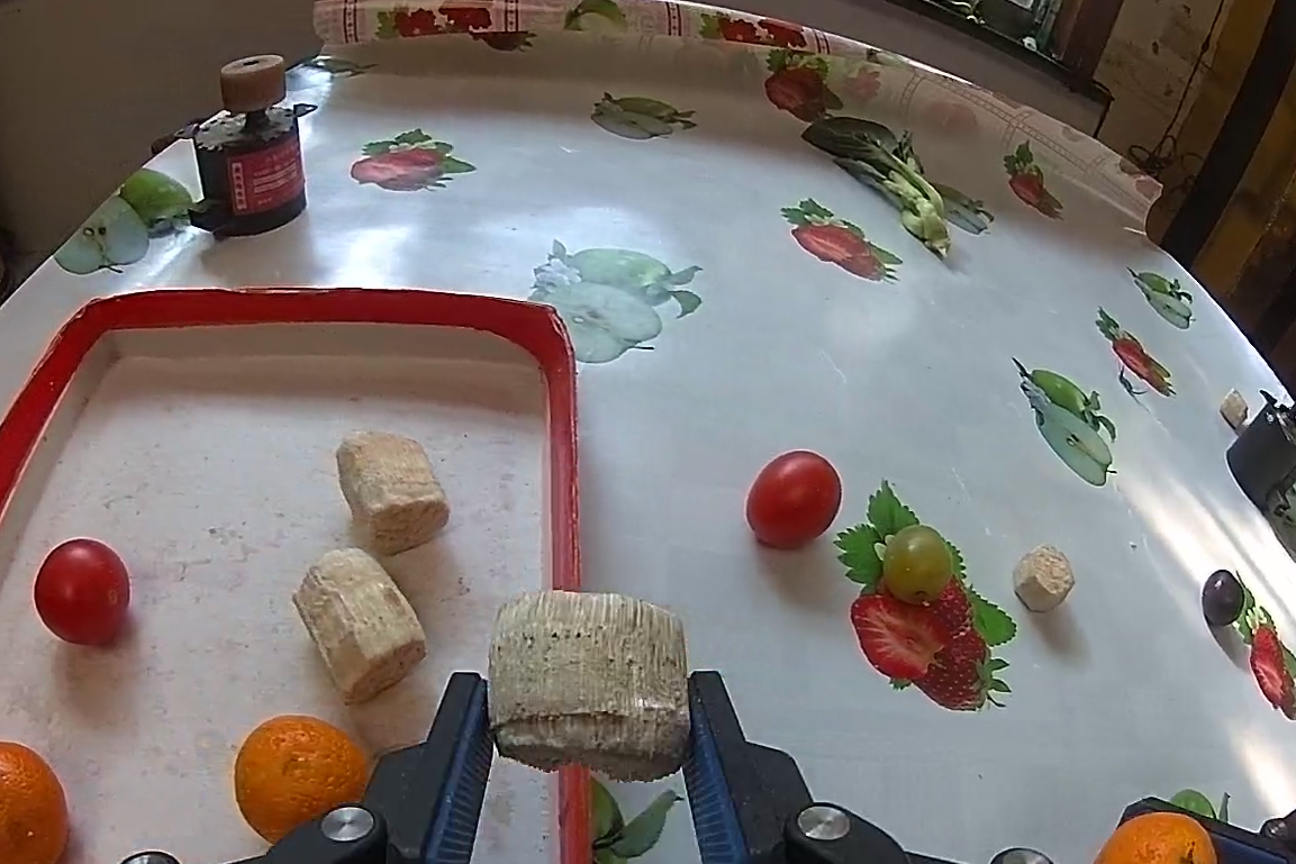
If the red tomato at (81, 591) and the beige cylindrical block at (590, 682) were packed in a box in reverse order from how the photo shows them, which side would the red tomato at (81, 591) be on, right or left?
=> right
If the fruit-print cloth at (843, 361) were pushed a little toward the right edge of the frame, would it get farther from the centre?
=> yes
